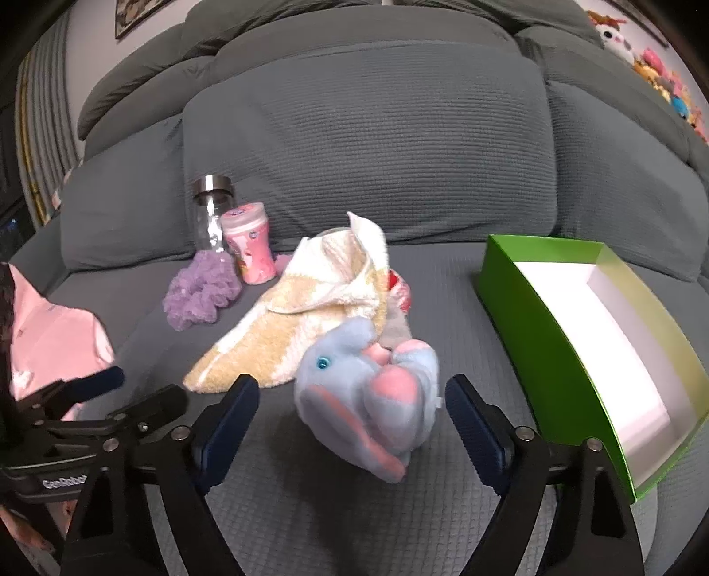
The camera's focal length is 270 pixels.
What depth does the camera see pixel [186, 334] at?
1. 13.6cm
2. 29.9cm
Answer: 2
Of pixel [325, 317] and pixel [123, 216], is the latter farther from the camera?
1. No
2. Yes
Answer: 2
Compute the depth of pixel [566, 246] in camera coordinates.
1. 42.4cm
2. 22.6cm
3. 6.4cm
4. 12.1cm
Answer: 2
depth of pixel [221, 337]
1. 74.5cm
2. 119.5cm
3. 46.4cm
4. 29.0cm
Answer: 4
Please compute the straight-line distance between pixel [221, 337] and pixel [200, 376].
1. 14.4cm
2. 23.5cm
3. 8.8cm
4. 5.4cm
Answer: 3
